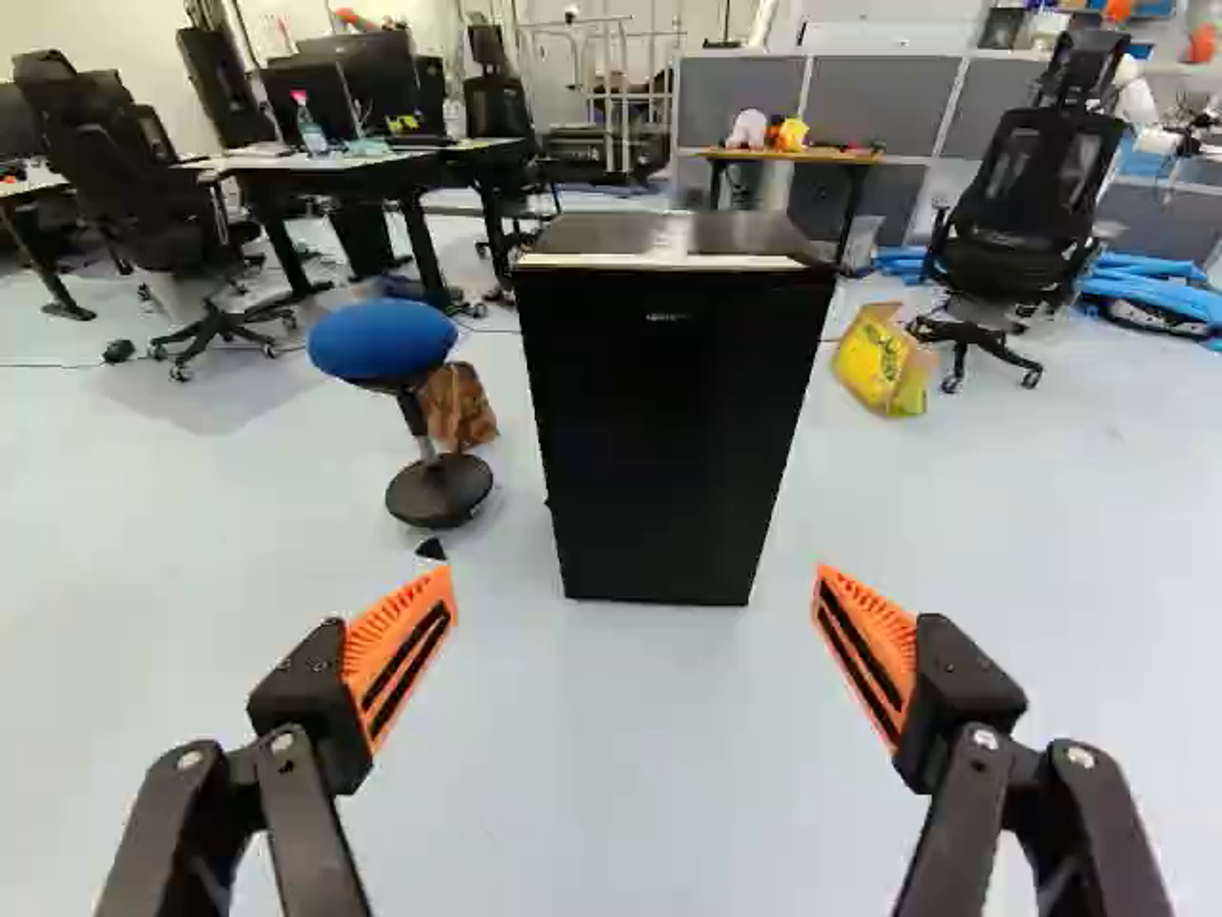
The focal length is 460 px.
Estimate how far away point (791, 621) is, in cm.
106.4
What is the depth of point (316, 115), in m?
1.867
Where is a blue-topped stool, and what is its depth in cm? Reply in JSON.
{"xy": [384, 339], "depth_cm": 95.5}
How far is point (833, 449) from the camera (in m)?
1.574
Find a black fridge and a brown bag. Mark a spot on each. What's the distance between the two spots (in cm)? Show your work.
Black fridge: at (671, 430), depth ≈ 78.7 cm
Brown bag: at (457, 405), depth ≈ 149.0 cm
Offset across the image ≈ 65.3 cm
Depth offset = 149.0 - 78.7 = 70.3 cm
Distance = √(offset across the image² + depth offset²) = √(65.3² + 70.3²) = 95.9 cm
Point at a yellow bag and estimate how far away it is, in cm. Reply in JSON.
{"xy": [884, 360], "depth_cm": 172.3}
